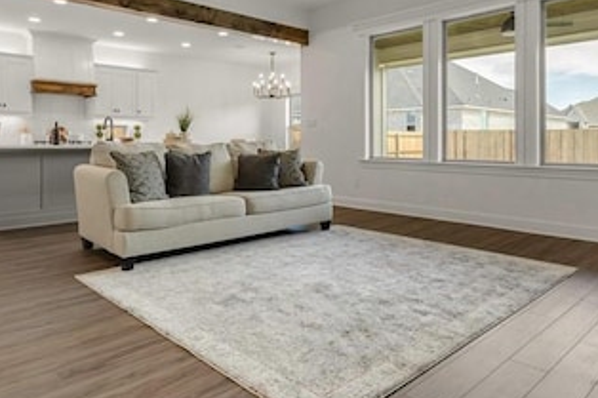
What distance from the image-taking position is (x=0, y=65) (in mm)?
6939

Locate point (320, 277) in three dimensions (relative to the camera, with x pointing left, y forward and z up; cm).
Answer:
(-14, 329, -50)

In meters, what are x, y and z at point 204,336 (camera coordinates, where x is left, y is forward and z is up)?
(0.46, 2.37, -0.64)

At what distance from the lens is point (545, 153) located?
4826 mm

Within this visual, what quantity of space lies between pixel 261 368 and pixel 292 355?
171 millimetres

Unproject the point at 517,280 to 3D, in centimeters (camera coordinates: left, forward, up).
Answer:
(-143, 325, -51)

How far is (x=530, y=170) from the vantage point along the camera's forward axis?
4.85m

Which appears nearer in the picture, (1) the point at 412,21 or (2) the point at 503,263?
(2) the point at 503,263

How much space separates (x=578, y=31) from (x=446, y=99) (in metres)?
1.53

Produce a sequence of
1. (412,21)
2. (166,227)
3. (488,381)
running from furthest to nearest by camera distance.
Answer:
1. (412,21)
2. (166,227)
3. (488,381)

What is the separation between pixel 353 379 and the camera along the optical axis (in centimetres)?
198

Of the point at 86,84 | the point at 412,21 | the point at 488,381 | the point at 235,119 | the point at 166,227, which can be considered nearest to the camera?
the point at 488,381

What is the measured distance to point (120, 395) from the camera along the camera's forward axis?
6.17 feet

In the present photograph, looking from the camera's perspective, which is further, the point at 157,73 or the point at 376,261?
the point at 157,73

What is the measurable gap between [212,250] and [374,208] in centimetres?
288

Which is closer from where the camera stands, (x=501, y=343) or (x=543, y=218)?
(x=501, y=343)

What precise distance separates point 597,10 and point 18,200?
6236 mm

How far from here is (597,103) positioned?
4.47 metres

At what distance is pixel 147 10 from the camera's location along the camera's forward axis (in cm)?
503

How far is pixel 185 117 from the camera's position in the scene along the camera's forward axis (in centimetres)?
924

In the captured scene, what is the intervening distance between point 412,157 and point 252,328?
410 cm

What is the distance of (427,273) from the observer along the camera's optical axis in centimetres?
340

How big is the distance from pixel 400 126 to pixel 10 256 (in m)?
4.56
